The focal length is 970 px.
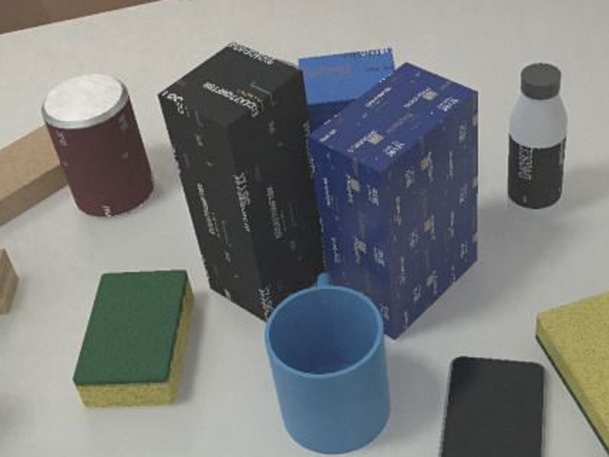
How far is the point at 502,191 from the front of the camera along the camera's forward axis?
2.762ft

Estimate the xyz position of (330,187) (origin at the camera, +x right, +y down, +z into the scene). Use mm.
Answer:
(18, -29, 674)

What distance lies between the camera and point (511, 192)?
0.806m

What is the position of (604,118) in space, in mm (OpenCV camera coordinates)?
(277, -101, 896)

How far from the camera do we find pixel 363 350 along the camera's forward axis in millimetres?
701

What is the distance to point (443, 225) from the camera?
71.6 cm

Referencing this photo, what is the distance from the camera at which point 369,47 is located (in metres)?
1.024

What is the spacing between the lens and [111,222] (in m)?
0.873

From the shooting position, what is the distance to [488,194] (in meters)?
0.841

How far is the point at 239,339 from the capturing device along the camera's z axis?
758mm

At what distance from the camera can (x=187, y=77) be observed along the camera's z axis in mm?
673

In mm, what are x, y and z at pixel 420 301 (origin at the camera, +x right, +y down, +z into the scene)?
(88, 55, 741)
